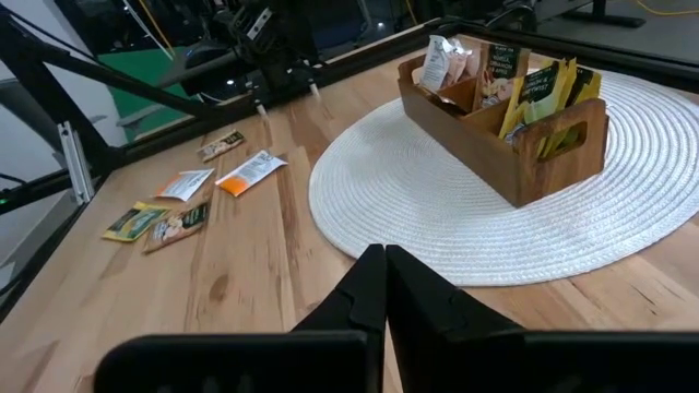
<question>Is pixel column 312, row 115 nearer to the point the photo was taken from than pixel column 227, row 205? True or false?</question>
<answer>False.</answer>
<question>What is the depth value of pixel column 344, row 139? No need to be exact. Answer in a sentence.</question>
<answer>Looking through the camera, pixel column 344, row 139 is about 0.47 meters away.</answer>
<question>How far are pixel column 227, row 205 and pixel column 344, row 139 from each other? No need to be exact. Reply in plain English.</question>
<answer>Straight-line distance, pixel column 227, row 205 to pixel column 344, row 139: 0.17 meters.</answer>
<question>Estimate the distance from the camera to pixel column 340, row 324. No need to be exact. Answer in a sentence.</question>
<answer>The distance from the camera to pixel column 340, row 324 is 0.06 meters.</answer>
